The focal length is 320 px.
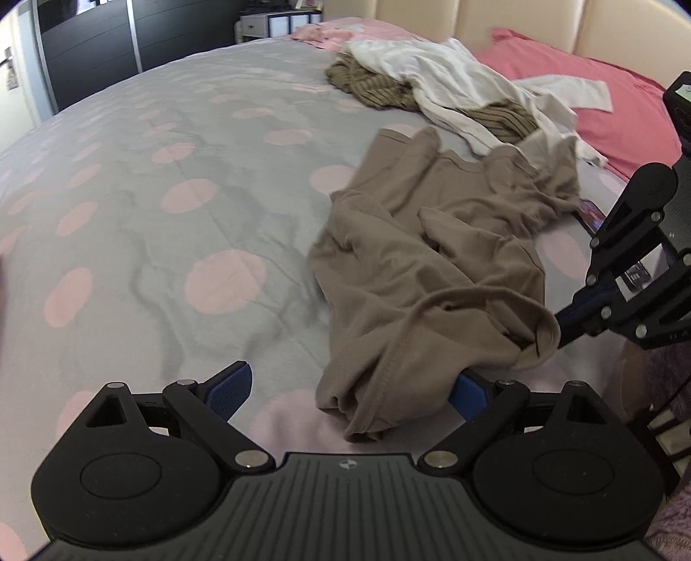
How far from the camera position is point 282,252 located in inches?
11.27

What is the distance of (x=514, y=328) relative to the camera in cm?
15.9

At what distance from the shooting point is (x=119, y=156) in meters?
0.429

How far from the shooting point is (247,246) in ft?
0.949

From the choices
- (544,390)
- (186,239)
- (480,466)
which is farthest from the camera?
(186,239)

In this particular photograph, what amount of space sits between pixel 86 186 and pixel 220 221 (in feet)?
1.009

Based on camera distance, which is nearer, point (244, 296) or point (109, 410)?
point (109, 410)

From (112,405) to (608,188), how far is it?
0.690 m

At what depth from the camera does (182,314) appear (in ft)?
0.781

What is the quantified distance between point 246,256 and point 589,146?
2.223 feet

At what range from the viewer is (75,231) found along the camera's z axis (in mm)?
302

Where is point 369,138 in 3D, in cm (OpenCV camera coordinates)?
(3.3, -22.3, 44.4)

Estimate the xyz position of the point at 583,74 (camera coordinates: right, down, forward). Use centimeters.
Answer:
(58.2, -52.7, 49.6)

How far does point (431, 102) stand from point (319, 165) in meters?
0.276

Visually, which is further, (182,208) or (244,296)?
(182,208)

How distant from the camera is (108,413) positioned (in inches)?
2.74

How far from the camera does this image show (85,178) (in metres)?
0.389

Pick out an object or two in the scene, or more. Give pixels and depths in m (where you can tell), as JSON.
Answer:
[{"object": "crumpled tan shirt", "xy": [432, 242]}, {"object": "phone", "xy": [590, 216], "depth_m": 0.349}, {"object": "pink pillow", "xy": [630, 124]}]
